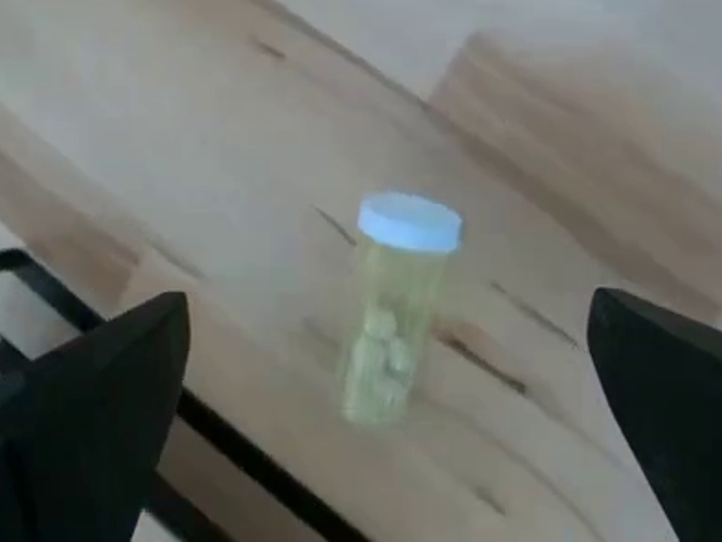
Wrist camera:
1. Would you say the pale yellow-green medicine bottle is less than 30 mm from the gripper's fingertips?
no
